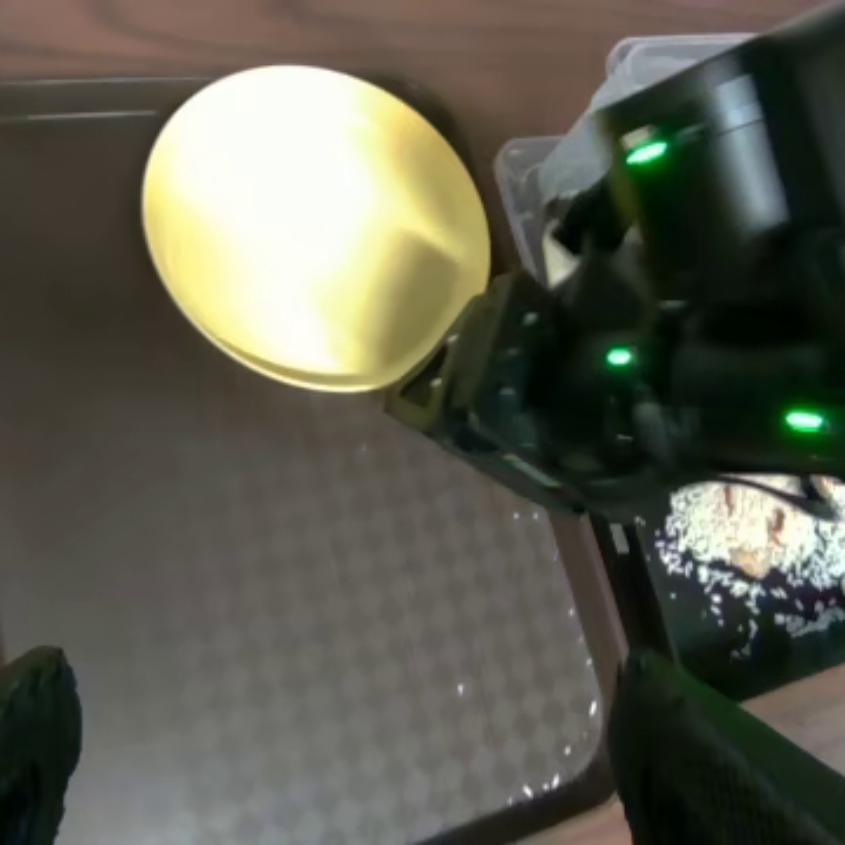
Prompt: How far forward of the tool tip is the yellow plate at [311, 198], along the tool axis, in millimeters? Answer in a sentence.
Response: The yellow plate at [311, 198] lies ahead of the gripper tips, along the gripper axis, by 351 mm.

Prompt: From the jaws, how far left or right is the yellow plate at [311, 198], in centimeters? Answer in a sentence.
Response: The horizontal offset in the image from the tool tip to the yellow plate at [311, 198] is 1.3 cm left.

